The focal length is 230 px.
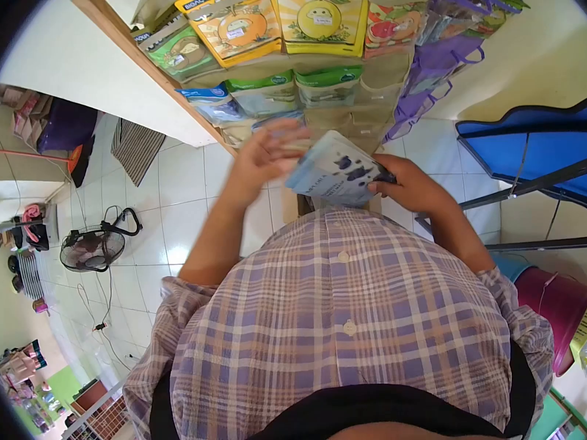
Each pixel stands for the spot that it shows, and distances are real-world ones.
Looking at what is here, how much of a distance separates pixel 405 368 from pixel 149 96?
3.721 feet

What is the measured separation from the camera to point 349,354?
0.149 meters

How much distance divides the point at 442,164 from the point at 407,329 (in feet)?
3.266

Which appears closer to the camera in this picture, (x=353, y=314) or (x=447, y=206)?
(x=353, y=314)

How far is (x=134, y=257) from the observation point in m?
1.094

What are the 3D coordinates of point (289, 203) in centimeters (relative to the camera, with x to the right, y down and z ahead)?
(-1.2, -5.3, 75.1)

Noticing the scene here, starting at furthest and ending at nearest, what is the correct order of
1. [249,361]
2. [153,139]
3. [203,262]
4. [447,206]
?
[153,139] → [203,262] → [447,206] → [249,361]

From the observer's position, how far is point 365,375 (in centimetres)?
13.4

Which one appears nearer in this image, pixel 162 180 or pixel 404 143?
pixel 404 143

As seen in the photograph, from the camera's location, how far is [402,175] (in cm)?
29.9

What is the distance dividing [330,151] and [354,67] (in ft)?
0.443

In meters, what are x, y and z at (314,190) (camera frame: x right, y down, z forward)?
(0.031, -0.043, 0.334)

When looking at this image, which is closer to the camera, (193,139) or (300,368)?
(300,368)

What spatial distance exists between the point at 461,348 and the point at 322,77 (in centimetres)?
35.1

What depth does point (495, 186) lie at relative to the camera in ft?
2.647

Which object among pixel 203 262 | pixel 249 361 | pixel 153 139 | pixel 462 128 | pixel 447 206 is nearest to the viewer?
pixel 249 361

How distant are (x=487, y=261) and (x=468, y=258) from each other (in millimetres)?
47

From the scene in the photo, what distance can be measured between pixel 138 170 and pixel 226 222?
113.4 cm

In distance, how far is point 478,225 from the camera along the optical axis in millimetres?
800

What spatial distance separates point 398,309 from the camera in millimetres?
170

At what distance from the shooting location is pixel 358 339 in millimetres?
159

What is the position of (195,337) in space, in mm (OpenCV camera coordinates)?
(-83, 96, 156)

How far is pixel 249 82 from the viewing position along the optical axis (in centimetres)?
29.7
